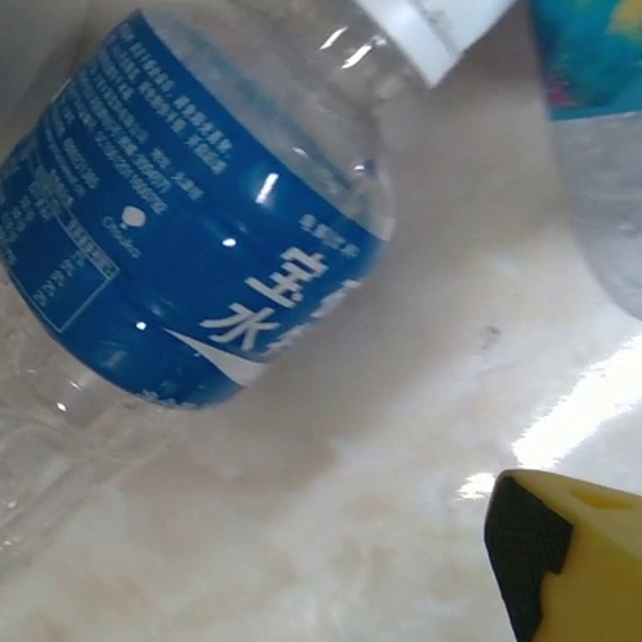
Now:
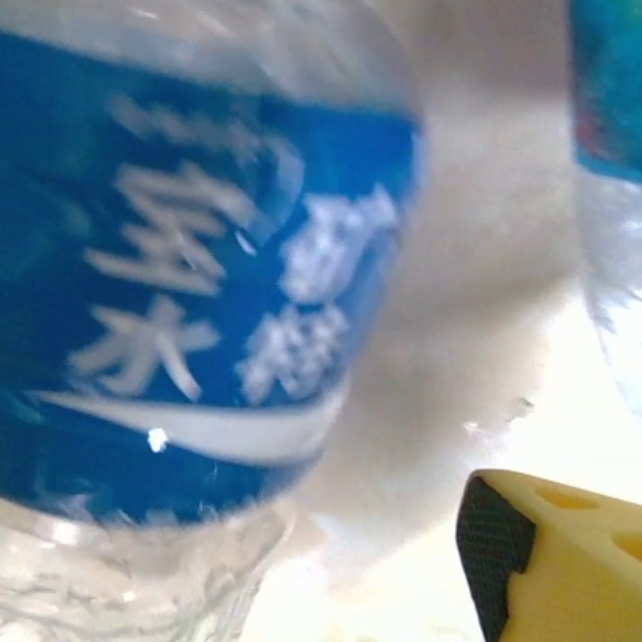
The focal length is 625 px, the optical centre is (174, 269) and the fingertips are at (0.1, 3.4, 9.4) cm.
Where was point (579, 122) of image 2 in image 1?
[551, 91]
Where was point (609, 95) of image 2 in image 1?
[569, 63]
